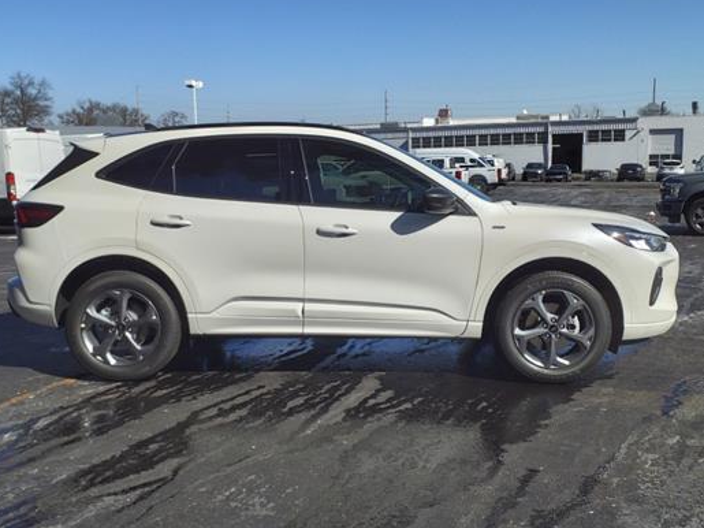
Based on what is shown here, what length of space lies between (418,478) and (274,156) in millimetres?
2526

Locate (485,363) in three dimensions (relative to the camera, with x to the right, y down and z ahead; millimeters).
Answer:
(1038, 768, 5641)

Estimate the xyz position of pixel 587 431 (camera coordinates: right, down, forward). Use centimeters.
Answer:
(137, 97, 423)

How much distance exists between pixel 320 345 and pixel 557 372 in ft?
6.83

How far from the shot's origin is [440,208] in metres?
4.83

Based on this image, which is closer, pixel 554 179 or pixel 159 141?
pixel 159 141

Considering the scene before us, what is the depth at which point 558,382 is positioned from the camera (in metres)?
5.02

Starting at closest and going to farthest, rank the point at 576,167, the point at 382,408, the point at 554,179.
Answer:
the point at 382,408 < the point at 554,179 < the point at 576,167

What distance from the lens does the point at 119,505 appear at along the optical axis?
135 inches

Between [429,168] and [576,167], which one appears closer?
[429,168]

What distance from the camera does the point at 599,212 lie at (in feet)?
17.4

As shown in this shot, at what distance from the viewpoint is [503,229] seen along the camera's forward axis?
4910mm

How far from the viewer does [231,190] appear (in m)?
5.11

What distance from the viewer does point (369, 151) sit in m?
5.06

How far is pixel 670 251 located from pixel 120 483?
389cm

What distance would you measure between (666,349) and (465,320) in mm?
2095

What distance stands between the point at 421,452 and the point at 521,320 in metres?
1.44

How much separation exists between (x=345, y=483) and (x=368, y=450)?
0.42 meters

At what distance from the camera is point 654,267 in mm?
4916

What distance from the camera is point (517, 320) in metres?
4.98

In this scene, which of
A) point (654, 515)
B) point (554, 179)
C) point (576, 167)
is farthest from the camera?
point (576, 167)

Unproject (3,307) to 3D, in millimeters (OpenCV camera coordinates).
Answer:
(-4068, 502, 8418)

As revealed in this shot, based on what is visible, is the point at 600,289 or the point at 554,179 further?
the point at 554,179
